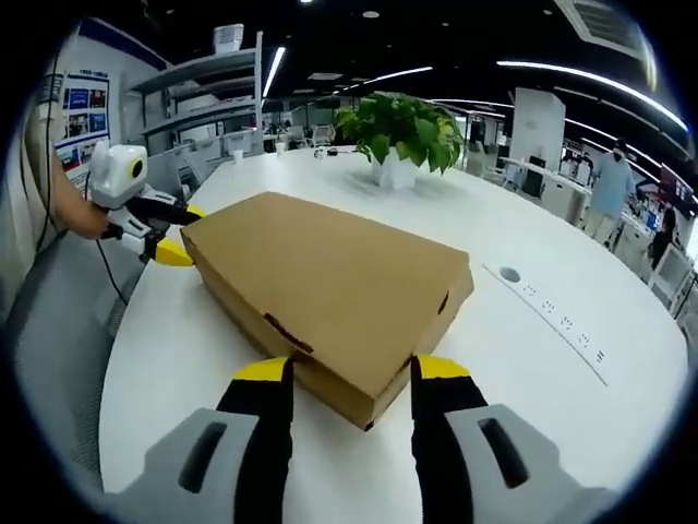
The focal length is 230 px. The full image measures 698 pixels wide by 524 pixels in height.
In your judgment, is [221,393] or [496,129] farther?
[496,129]

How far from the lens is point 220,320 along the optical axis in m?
0.233

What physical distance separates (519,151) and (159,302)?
589.6cm

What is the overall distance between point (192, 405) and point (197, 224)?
20.5 cm

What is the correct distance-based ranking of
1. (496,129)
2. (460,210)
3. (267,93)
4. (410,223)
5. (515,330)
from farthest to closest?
1. (267,93)
2. (496,129)
3. (460,210)
4. (410,223)
5. (515,330)

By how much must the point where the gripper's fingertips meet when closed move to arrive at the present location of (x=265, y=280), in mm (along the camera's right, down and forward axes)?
(-68, -40, 20)

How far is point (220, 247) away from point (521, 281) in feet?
1.343

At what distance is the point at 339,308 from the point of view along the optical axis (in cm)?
12.7

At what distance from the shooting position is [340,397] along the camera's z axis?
108 millimetres

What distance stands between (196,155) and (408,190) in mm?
1208

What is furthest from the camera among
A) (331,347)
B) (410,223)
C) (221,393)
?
(410,223)

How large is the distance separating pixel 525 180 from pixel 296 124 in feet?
18.834

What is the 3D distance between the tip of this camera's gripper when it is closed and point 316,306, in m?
0.041

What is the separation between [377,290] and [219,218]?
0.212m

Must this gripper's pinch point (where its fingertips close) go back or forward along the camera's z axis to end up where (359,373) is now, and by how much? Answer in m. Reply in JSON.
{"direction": "back", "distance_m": 0.034}

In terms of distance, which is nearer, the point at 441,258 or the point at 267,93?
the point at 441,258

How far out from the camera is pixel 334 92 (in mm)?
5392

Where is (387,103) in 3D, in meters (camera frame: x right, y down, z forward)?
(0.092, -0.381, 0.469)

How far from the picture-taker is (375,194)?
0.602 m

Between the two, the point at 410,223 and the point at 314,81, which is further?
the point at 314,81

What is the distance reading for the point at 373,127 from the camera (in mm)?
527

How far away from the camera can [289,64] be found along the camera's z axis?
3.819m

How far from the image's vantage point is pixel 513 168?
3272mm

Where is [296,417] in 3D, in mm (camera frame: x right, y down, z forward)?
(-44, 129, 150)

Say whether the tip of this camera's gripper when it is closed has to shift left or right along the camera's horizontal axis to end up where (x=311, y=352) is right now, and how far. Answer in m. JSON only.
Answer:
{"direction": "left", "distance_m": 0.030}

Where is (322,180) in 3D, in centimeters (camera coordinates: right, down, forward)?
(-9.3, -25.7, 73.2)

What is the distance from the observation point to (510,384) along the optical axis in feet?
0.524
